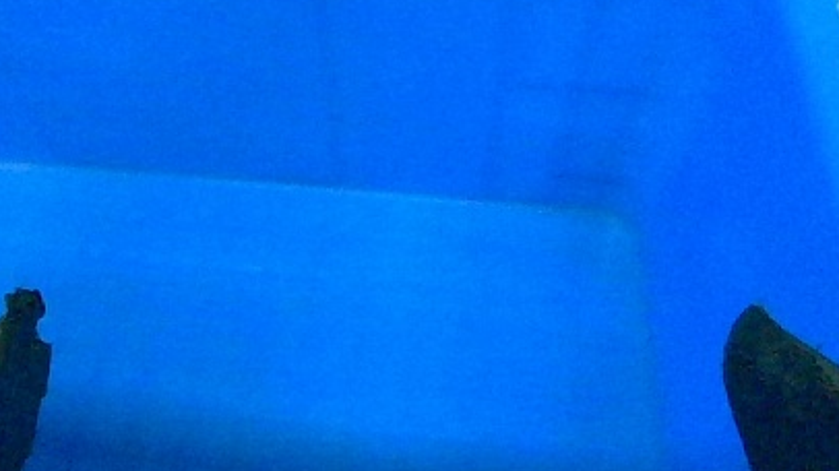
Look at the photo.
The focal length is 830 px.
Input: does the tool need to go right to center on the blue box near x=397, y=195
Output: Yes
Input: How far ahead of the fingertips is the blue box near x=397, y=195, measured along the gripper's pointing direction, in mm?
Output: Approx. 231 mm
